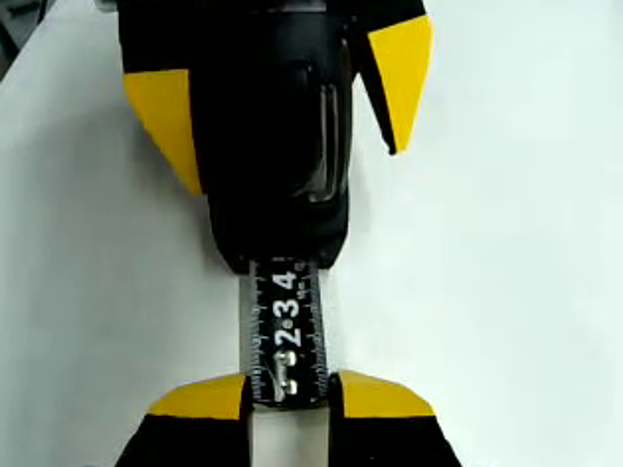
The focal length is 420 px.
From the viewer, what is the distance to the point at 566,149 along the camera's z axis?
189mm

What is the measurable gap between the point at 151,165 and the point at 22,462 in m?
0.141

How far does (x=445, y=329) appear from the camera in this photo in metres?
0.145

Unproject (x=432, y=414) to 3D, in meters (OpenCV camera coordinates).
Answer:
(0.027, 0.042, 0.086)

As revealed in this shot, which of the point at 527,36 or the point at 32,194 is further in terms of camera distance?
the point at 527,36

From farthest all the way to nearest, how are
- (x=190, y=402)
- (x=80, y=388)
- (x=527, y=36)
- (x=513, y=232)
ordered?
(x=527, y=36) > (x=513, y=232) > (x=80, y=388) > (x=190, y=402)

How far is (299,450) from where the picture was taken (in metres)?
0.124

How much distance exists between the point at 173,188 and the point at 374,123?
98 millimetres

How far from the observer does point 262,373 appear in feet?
0.402

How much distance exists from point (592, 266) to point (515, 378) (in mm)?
65

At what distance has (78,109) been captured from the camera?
197 mm

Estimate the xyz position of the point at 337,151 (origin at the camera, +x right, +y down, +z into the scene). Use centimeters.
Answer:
(0.7, -2.2, 11.0)

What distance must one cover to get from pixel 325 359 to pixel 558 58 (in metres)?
0.246

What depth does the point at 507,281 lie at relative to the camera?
153 millimetres

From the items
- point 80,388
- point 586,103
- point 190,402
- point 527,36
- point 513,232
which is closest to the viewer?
point 190,402

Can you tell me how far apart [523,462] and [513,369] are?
36 millimetres

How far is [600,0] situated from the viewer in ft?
0.941

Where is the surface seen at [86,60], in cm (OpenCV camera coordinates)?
(-14.4, -10.6, 22.1)

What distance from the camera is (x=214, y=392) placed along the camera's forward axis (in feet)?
0.309

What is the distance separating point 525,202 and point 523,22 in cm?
16.8

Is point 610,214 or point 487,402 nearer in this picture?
point 487,402

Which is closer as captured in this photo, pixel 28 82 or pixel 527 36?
pixel 28 82

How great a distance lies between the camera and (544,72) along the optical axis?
0.220 metres
